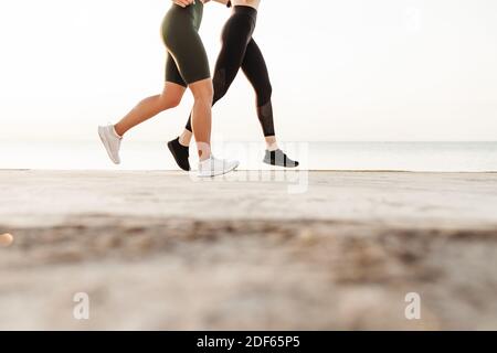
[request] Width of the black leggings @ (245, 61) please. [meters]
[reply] 0.334
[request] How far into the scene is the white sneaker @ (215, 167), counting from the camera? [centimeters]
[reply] 416.4
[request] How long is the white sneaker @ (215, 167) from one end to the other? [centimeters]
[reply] 25.0
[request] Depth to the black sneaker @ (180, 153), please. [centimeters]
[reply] 452.5
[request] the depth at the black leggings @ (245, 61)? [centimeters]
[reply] 463.2
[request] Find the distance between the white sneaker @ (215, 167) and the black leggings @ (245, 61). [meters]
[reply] 0.897
